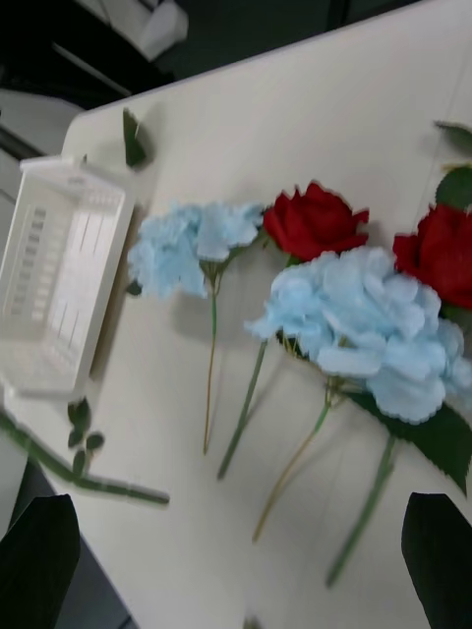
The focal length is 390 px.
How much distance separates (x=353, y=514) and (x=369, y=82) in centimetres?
38.6

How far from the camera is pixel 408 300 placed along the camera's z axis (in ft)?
0.81

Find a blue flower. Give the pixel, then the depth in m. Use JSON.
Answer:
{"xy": [369, 329], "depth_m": 0.242}

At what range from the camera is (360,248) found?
31.9cm

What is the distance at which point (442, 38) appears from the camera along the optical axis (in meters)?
0.32

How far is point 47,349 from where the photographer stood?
0.77 metres

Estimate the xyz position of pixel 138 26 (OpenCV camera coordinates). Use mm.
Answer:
(-539, -1684, 2217)

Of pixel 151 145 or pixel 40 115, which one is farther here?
pixel 40 115

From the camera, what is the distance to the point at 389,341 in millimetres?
238

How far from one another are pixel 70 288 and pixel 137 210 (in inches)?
9.16

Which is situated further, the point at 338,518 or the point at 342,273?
the point at 338,518

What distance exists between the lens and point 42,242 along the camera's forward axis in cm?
76.8

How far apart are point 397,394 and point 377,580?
6.91 inches

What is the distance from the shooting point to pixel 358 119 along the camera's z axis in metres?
0.36

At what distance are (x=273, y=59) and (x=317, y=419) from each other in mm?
414

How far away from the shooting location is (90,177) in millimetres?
566

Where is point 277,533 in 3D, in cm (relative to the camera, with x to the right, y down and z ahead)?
(4.3, 20.3, 35.8)
